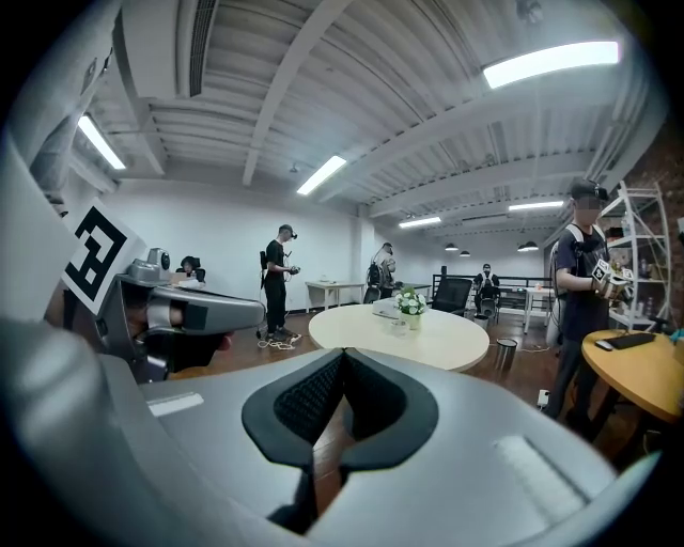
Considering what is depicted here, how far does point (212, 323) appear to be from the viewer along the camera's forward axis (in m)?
0.099

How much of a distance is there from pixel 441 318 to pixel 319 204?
3.711 m

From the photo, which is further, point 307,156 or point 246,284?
point 246,284

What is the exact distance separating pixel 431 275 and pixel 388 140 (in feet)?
16.408

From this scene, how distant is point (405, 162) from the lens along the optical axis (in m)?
2.514

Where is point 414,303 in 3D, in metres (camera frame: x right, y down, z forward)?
(0.330, 0.167, 0.737)

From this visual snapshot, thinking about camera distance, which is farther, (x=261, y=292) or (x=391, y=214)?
(x=391, y=214)

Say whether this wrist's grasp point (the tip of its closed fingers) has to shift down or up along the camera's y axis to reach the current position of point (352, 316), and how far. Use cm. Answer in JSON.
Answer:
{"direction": "down", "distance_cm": 25.3}

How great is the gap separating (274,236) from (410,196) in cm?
325.2

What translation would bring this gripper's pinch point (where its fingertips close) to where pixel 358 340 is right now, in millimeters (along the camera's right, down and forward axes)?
(62, 258, 565)

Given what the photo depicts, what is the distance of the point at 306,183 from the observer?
228.0 cm

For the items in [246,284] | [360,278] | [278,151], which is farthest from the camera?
[360,278]

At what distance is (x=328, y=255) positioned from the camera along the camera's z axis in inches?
159.92

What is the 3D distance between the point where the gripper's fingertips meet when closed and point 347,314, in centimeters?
98.3

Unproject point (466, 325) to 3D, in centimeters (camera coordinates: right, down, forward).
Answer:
(70.7, 32.8, 79.0)

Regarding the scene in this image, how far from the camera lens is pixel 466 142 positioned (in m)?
1.688

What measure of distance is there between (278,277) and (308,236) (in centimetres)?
184.4

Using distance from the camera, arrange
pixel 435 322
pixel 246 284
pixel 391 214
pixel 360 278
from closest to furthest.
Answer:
1. pixel 435 322
2. pixel 246 284
3. pixel 360 278
4. pixel 391 214

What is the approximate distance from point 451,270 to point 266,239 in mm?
6323

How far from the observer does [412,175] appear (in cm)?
289.7

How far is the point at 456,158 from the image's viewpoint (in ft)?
6.941

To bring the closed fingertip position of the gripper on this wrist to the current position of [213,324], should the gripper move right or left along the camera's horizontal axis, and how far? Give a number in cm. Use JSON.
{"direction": "left", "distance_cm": 9.5}

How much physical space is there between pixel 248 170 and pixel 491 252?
22.718 feet

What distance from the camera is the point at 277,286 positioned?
208.4 cm

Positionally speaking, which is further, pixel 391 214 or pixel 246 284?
pixel 391 214

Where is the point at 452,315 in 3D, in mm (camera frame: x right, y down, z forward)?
(750, 325, 992)

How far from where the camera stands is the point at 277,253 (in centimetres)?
205.2
